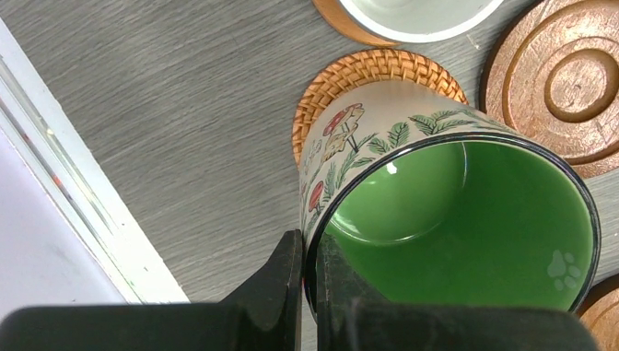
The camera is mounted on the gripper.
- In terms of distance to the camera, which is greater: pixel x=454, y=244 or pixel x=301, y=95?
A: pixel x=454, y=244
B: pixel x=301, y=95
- B
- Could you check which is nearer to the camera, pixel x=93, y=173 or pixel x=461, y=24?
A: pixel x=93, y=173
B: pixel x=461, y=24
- B
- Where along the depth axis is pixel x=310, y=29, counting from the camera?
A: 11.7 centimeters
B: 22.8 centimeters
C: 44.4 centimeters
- B
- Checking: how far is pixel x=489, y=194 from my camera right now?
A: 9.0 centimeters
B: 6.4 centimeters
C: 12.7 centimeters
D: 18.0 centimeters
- D
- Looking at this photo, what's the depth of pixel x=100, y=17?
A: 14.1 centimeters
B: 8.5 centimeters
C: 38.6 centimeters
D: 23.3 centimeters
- D
